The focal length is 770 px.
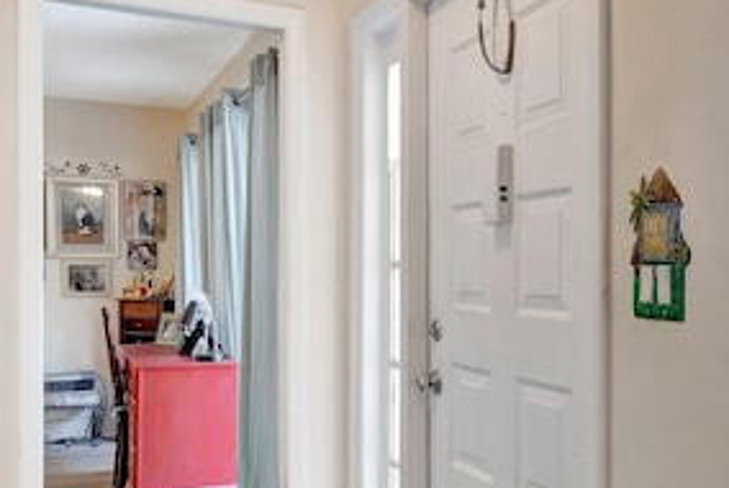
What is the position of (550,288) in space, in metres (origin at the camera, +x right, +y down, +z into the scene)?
(0.44, 0.11, 1.78)

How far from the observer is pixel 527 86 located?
1.88 m

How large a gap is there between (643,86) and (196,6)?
182cm

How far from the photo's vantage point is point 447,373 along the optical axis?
89.7 inches

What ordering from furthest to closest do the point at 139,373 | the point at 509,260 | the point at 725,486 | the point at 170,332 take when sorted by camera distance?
the point at 170,332, the point at 139,373, the point at 509,260, the point at 725,486

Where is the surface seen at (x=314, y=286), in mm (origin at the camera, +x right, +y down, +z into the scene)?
(-171, 159, 2860)

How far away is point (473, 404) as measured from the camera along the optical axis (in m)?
2.13

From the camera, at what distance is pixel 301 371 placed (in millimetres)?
2835

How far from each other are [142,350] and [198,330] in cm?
78

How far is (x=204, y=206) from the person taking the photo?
218 inches

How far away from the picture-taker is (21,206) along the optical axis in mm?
2546

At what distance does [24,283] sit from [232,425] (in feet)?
6.17

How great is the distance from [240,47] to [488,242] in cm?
311

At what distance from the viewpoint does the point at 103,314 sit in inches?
234

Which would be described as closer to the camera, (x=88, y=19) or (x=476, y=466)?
(x=476, y=466)

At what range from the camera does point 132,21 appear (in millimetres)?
4426

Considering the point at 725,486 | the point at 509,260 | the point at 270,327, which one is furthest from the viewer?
the point at 270,327

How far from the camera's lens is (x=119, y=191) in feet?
21.6

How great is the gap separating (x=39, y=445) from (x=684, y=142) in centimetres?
217

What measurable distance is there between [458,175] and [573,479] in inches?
36.8

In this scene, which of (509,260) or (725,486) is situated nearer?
(725,486)

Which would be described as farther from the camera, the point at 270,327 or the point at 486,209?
the point at 270,327

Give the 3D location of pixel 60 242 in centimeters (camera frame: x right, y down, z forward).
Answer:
(-236, 0, 639)
